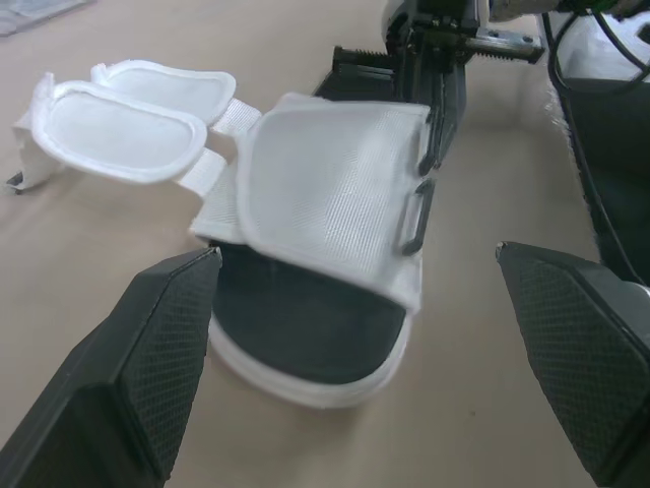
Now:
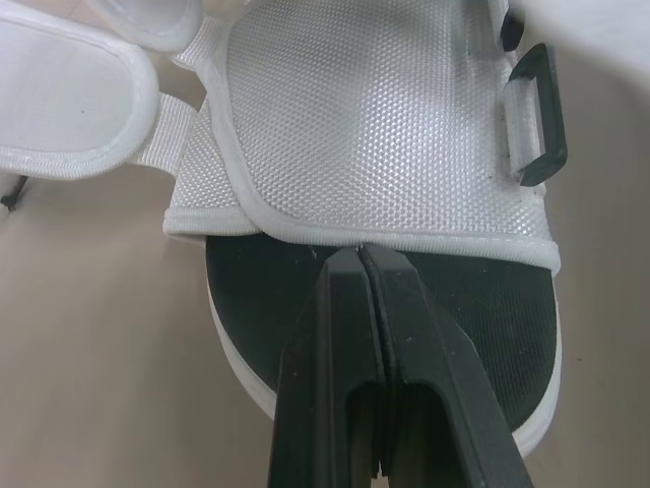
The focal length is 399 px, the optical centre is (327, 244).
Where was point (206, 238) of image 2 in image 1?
[210, 241]
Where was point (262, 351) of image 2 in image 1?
[225, 312]
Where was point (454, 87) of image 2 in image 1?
[384, 187]
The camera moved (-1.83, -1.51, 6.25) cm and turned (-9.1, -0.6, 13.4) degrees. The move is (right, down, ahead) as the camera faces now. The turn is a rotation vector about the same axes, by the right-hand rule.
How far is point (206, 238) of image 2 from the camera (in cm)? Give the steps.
Same point in image 1: (210, 241)
Lens distortion: small
Corrected for the turn = (210, 241) rotated by (9.1, 0.6, -13.4) degrees = (209, 205)
Parallax in y = 205 - 238 = -33 px
Pixels from centre = 205 - 244 = -39 px
Depth = (focal length × move down - pixels from centre × move ahead) / parallax = (399 × (-1.51) - (-39) × 6.25) / (-33) = (-602.49 - (-243.75)) / (-33) = -358.74 / (-33) = 10.9 cm
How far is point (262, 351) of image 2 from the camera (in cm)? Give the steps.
Same point in image 1: (225, 312)
Lens distortion: small
Corrected for the turn = (225, 312) rotated by (9.1, 0.6, -13.4) degrees = (242, 269)
Parallax in y = 269 - 351 = -82 px
Pixels from centre = 269 - 244 = 25 px
Depth = (focal length × move down - pixels from centre × move ahead) / parallax = (399 × (-1.51) - 25 × 6.25) / (-82) = (-602.49 - 156.25) / (-82) = -758.74 / (-82) = 9.3 cm
